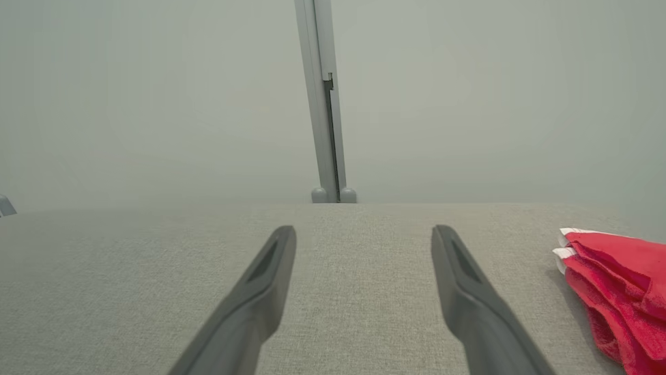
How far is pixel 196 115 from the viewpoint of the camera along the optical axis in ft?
2.60

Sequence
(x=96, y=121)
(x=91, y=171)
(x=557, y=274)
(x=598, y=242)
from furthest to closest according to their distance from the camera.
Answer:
(x=91, y=171) → (x=96, y=121) → (x=557, y=274) → (x=598, y=242)

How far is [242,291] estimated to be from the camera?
7.9 centimetres

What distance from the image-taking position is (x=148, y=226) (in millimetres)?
471

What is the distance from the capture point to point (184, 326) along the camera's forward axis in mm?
288

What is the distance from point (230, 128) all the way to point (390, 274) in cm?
59.6

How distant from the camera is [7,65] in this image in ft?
2.68

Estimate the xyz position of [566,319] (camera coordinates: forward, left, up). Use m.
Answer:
(0.251, -0.188, -0.106)

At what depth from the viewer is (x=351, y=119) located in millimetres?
730

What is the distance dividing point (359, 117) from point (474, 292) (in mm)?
671

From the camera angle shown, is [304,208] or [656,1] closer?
[304,208]

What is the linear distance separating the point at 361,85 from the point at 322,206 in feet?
1.06

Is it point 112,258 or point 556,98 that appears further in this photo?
point 556,98

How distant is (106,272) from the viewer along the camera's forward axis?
371 mm

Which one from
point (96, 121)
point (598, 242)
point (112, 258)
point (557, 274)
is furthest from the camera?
point (96, 121)

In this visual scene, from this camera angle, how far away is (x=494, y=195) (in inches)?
29.26

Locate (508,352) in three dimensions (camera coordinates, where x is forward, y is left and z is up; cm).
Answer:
(6.3, -3.5, -3.3)

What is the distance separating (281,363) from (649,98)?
31.01 inches

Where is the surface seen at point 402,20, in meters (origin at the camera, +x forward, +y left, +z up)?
(0.626, -0.129, 0.308)

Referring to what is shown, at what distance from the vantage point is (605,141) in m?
0.65

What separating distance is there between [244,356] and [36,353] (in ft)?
1.08

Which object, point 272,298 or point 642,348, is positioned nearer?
point 272,298

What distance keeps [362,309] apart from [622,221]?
35.7cm
